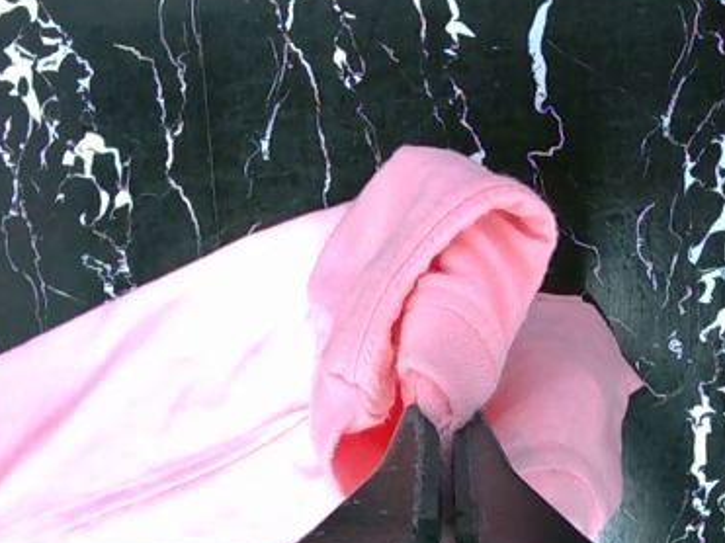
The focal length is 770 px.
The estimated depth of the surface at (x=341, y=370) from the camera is 0.161 m.
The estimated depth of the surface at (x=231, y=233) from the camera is 0.393 m.
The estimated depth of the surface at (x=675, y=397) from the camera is 0.348 m.
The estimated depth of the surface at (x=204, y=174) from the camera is 0.394 m.
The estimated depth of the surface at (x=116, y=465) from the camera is 0.385 m.
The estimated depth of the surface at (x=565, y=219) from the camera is 0.354 m.
